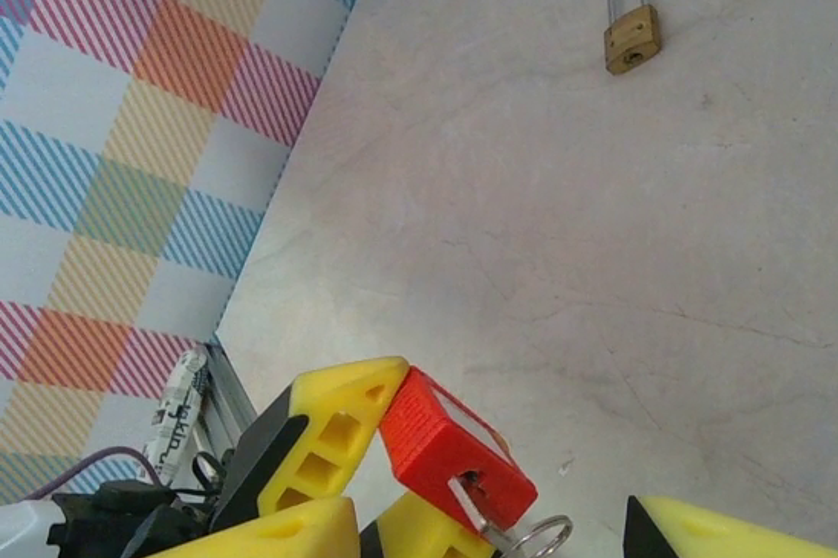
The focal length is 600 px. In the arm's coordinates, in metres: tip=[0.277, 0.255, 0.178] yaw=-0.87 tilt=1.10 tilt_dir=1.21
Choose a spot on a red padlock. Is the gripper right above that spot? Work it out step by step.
Red padlock: at (436, 441)
Spot straight below the gripper: (833, 549)
Error right in the picture ≈ -0.048 m
Error up in the picture ≈ 0.025 m
Picture right, in the arm's axes = (cos(yaw), sin(yaw)) = (cos(-0.87), sin(-0.87)) = (0.645, -0.764)
Picture up, in the arm's axes = (-sin(yaw), cos(yaw)) = (0.764, 0.645)
Move = error right × picture right + error up × picture up = -0.048 × (0.645, -0.764) + 0.025 × (0.764, 0.645) = (-0.012, 0.053) m
New position = tip + move = (0.277, 0.255) + (-0.012, 0.053) = (0.265, 0.308) m
Length of the move = √((-0.012)² + 0.053²) = 0.054 m
Lined up (within 0.02 m)? 0.054 ≥ 0.02, so no
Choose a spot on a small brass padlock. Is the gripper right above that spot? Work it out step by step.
Small brass padlock: at (633, 38)
Spot straight below the gripper: (833, 549)
Error right in the picture ≈ -0.034 m
Error up in the picture ≈ 0.248 m
Picture right, in the arm's axes = (cos(yaw), sin(yaw)) = (cos(-0.87), sin(-0.87)) = (0.645, -0.764)
Picture up, in the arm's axes = (-sin(yaw), cos(yaw)) = (0.764, 0.645)
Move = error right × picture right + error up × picture up = -0.034 × (0.645, -0.764) + 0.248 × (0.764, 0.645) = (0.168, 0.186) m
New position = tip + move = (0.277, 0.255) + (0.168, 0.186) = (0.445, 0.441) m
Length of the move = √(0.168² + 0.186²) = 0.251 m
Lined up (within 0.02 m)? 0.251 ≥ 0.02, so no
